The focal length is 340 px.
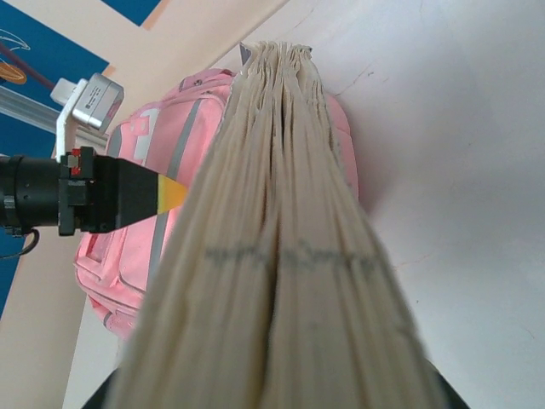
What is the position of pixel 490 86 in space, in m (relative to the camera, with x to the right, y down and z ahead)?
(0.177, -0.095, 0.268)

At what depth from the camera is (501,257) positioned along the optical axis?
0.227m

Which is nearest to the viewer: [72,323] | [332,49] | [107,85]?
[107,85]

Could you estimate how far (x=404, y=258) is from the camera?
0.274 m

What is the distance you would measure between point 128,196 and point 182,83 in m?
0.205

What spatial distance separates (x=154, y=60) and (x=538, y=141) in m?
0.671

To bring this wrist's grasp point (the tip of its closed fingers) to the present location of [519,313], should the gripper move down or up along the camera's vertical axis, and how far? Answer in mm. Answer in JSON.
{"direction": "down", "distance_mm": 36}

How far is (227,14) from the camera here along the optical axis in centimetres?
59.1

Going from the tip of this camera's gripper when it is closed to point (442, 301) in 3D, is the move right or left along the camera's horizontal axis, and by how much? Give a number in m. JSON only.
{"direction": "right", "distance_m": 0.125}

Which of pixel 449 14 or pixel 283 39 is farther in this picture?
pixel 283 39

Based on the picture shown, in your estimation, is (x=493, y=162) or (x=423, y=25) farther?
(x=423, y=25)

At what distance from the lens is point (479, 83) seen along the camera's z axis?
27.5cm

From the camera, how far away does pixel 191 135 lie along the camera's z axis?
0.328 meters

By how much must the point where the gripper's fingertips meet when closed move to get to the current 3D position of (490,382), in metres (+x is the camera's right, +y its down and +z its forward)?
(0.139, 0.079, 0.117)

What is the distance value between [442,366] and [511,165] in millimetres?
152

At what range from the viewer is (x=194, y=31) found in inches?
24.51

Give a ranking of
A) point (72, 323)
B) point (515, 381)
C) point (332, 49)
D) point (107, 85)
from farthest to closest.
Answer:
1. point (72, 323)
2. point (332, 49)
3. point (107, 85)
4. point (515, 381)

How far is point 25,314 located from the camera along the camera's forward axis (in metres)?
0.694

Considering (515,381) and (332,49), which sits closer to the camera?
(515,381)

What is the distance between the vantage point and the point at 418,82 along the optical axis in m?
0.315

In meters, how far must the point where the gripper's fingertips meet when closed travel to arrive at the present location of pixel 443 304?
0.200

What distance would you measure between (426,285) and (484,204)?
7.4 cm

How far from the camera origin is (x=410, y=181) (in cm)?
29.1

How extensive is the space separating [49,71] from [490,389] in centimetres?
88.9

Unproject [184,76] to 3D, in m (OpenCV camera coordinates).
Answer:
(-0.188, -0.279, 0.725)

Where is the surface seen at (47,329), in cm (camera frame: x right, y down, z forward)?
(-48.2, 26.8, 71.3)

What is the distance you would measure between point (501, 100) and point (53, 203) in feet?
1.174
